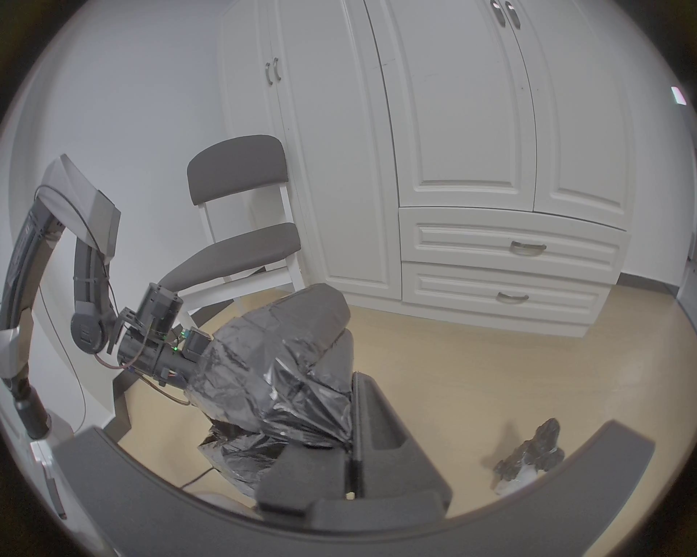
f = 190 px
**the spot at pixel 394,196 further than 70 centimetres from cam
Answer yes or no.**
no

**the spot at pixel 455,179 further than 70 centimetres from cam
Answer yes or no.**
no

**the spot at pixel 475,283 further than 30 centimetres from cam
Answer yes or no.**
yes

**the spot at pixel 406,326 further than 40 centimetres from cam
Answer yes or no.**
yes

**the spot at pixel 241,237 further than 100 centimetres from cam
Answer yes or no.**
no

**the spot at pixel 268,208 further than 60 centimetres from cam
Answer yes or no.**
yes

